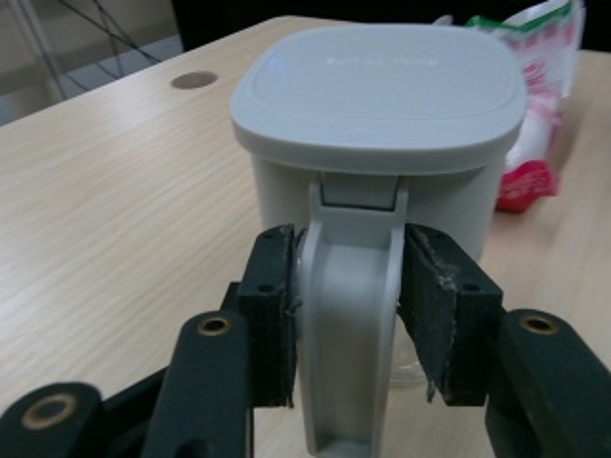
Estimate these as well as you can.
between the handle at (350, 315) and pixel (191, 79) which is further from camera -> pixel (191, 79)
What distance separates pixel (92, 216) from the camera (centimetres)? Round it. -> 27
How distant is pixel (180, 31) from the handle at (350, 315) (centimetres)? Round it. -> 162
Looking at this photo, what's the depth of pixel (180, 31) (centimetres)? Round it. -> 147
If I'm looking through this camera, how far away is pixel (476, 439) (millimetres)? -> 147
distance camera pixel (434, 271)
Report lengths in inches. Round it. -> 3
